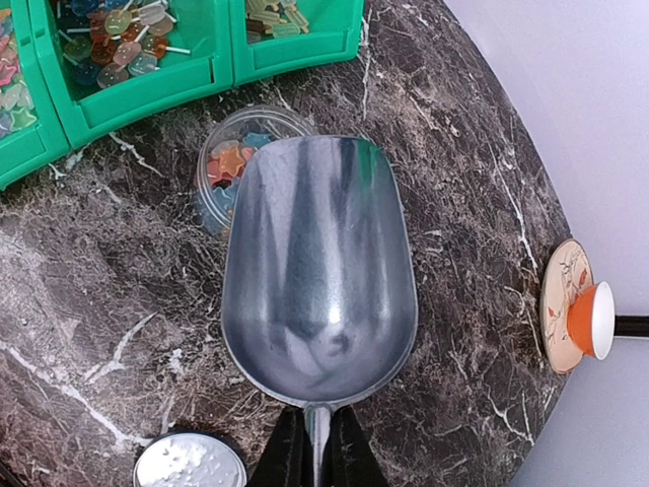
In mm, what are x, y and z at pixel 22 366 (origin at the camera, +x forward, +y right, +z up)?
(170, -202, -85)

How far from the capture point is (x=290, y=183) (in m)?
0.117

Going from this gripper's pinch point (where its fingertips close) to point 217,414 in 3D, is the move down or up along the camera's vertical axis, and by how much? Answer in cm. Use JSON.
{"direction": "down", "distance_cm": 7.3}

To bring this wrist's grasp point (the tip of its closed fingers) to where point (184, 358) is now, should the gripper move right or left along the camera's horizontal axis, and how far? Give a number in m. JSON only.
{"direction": "left", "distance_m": 0.092}

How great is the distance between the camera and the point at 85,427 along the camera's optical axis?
7.24 inches

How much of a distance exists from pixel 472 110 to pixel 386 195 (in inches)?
13.97

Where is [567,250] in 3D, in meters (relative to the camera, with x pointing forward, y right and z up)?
(0.427, 0.378, -0.009)

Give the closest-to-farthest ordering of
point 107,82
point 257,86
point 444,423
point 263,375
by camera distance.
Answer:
point 263,375, point 107,82, point 257,86, point 444,423

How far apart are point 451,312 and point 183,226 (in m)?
0.265

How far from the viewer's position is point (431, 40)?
0.372 metres

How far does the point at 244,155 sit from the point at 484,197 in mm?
282

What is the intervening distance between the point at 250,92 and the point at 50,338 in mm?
241

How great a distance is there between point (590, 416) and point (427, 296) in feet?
1.475

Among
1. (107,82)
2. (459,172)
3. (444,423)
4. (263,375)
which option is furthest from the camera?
(459,172)

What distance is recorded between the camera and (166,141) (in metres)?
0.232

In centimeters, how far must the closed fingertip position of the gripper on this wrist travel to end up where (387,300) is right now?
4.1

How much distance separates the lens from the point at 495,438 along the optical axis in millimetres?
352

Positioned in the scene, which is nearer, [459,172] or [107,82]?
[107,82]

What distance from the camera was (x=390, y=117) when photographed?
323 millimetres

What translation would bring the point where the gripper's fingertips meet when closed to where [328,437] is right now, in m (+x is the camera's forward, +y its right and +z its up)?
(-0.018, 0.003, 0.005)

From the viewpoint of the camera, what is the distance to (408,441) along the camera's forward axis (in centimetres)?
29.5

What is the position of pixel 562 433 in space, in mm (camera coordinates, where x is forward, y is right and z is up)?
(431, 425, -326)

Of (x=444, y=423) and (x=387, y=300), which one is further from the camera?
(x=444, y=423)

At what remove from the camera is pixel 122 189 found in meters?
0.216

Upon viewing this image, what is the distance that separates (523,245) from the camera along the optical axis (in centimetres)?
40.1

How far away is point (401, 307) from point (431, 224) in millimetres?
254
